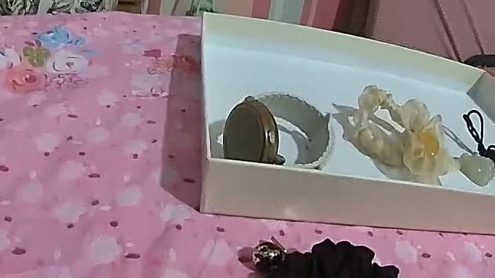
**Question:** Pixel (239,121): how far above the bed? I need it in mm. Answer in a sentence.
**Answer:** Pixel (239,121) is 30 mm above the bed.

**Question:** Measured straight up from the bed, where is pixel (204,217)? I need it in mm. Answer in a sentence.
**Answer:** Measured up from the bed, pixel (204,217) is at 0 mm.

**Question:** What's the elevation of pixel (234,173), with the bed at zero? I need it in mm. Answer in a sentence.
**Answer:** Pixel (234,173) is 26 mm above the bed.

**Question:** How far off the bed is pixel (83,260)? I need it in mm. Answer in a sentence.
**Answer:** Relative to the bed, the height of pixel (83,260) is 0 mm.

